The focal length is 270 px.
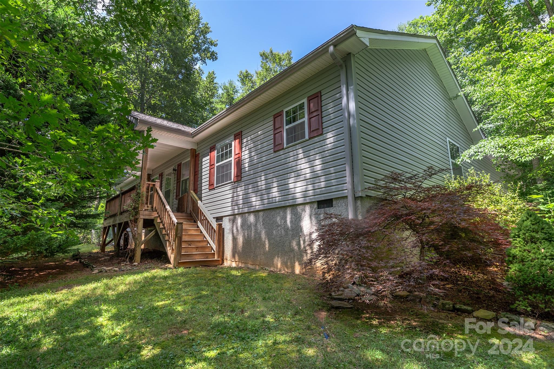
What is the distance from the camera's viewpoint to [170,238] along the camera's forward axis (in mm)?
8219

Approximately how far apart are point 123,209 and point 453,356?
10.9 metres

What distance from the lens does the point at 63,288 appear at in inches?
232

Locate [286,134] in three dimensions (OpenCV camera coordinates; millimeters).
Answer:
(263, -1364, 7348)

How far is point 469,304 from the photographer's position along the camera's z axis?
4273 mm

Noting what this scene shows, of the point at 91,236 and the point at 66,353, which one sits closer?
the point at 66,353

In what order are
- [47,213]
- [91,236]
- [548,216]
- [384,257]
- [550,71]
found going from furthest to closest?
[91,236] > [550,71] > [548,216] > [384,257] > [47,213]

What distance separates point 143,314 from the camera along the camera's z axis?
405 centimetres

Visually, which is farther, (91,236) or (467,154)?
(91,236)

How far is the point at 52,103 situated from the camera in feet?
9.00

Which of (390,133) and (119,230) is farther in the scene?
(119,230)

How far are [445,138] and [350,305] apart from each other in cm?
888

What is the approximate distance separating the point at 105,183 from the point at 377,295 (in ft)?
12.2

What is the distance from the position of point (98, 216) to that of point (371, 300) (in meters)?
10.3

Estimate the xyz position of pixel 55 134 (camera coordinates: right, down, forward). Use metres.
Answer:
(-2.23, -0.50, 2.69)

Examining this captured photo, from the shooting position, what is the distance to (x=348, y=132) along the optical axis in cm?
577

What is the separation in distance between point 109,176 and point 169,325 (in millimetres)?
2147

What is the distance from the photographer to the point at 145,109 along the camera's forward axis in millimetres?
23891

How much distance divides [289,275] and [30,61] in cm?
568

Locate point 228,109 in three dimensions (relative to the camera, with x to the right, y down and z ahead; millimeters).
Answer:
(-1551, -2411, 8562)

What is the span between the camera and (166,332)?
348cm

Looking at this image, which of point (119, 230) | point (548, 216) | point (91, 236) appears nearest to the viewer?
point (548, 216)

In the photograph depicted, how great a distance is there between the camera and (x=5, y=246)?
20.4 ft
